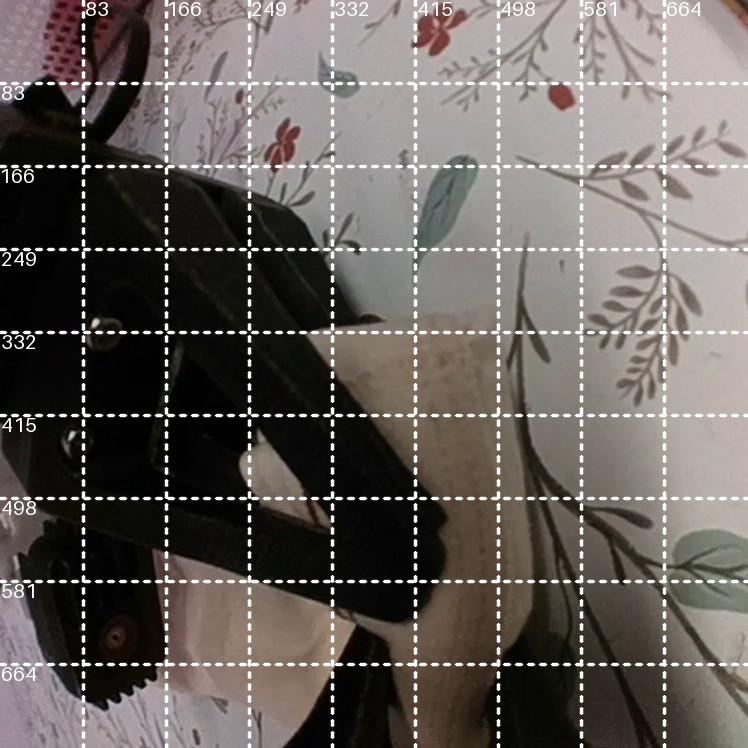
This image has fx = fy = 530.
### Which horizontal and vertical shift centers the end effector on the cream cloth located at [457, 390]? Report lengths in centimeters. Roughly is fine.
Right 0 cm and up 5 cm

